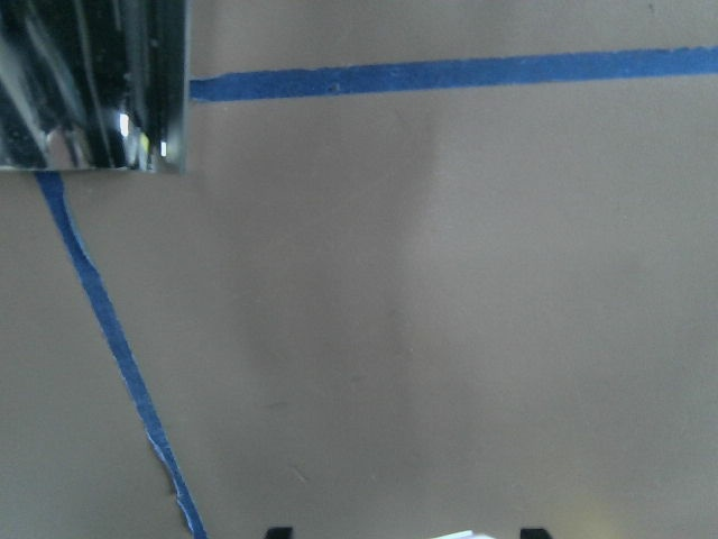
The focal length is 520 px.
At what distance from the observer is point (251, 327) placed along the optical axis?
0.249 meters

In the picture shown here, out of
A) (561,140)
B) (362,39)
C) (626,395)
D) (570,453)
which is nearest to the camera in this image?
(362,39)

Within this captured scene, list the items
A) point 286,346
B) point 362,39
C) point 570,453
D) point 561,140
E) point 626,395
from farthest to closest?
point 570,453 → point 626,395 → point 286,346 → point 561,140 → point 362,39

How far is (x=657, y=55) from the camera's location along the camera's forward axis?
0.183 metres

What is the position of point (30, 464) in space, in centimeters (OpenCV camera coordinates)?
(-19.3, 11.5, 30.3)

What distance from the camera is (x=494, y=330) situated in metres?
0.256

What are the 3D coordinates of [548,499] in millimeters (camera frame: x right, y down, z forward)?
(126, 155, 347)

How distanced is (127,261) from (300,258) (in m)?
0.074

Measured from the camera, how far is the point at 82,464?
11.98 inches

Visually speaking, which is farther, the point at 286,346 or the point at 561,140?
the point at 286,346

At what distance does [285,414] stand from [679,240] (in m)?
0.213

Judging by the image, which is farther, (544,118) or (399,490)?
(399,490)

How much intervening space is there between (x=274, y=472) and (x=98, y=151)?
21.7 cm

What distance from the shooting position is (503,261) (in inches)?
9.13

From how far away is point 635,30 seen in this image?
17.8 centimetres

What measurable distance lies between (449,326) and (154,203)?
0.145 meters

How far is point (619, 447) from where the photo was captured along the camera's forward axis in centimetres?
31.7

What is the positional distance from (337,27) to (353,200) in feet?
0.214

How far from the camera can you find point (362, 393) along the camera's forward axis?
279 mm

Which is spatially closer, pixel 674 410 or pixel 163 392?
pixel 163 392

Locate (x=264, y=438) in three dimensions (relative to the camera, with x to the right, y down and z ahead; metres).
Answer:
(-0.055, 0.098, 0.298)

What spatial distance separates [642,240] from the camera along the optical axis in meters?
0.229

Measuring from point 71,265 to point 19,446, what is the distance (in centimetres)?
14.1
